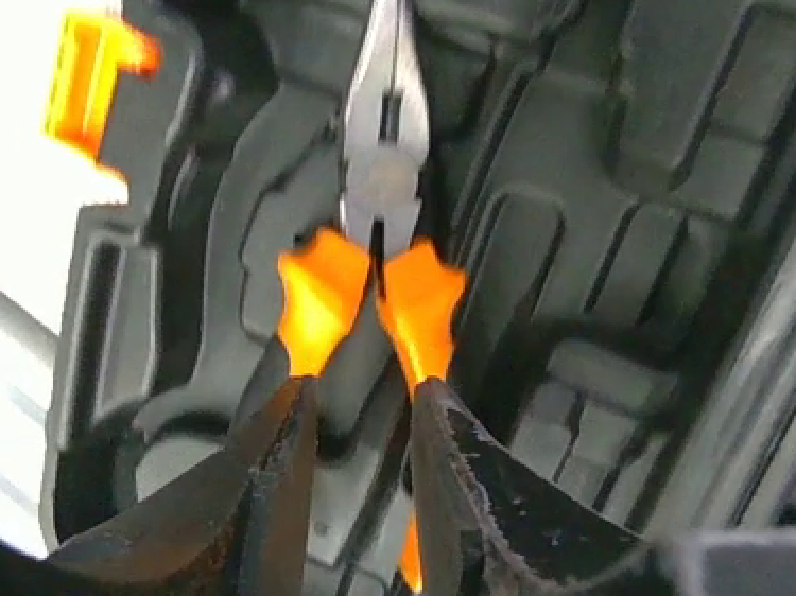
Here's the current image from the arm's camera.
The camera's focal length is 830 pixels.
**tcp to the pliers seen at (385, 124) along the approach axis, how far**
Still 5.9 centimetres.

